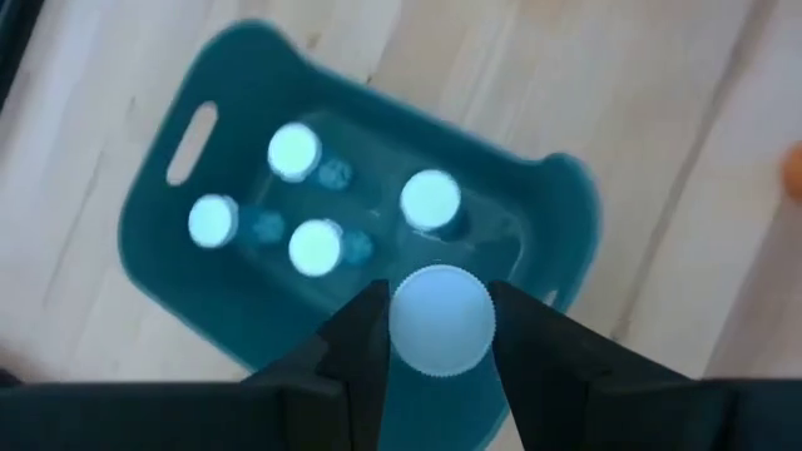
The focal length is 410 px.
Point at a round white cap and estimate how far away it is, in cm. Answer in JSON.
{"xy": [441, 306], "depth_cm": 9.7}
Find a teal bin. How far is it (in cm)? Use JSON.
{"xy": [232, 288], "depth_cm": 22.3}
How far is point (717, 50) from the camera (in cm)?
22.0
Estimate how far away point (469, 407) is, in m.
0.18
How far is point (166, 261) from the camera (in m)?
0.21
